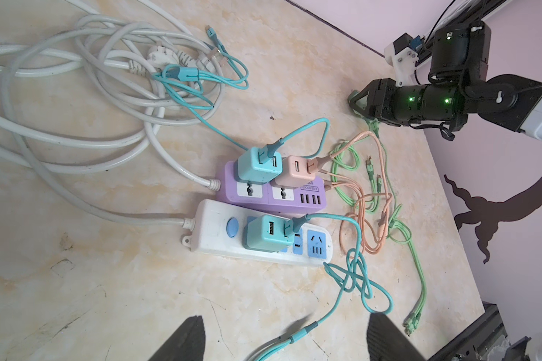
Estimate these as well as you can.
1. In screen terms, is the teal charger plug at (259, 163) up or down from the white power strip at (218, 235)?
up
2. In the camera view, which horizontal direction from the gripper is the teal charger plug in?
left
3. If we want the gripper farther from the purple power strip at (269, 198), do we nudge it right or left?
right
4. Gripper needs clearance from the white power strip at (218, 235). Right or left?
right
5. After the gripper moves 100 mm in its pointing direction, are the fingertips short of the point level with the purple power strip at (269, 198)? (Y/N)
Y
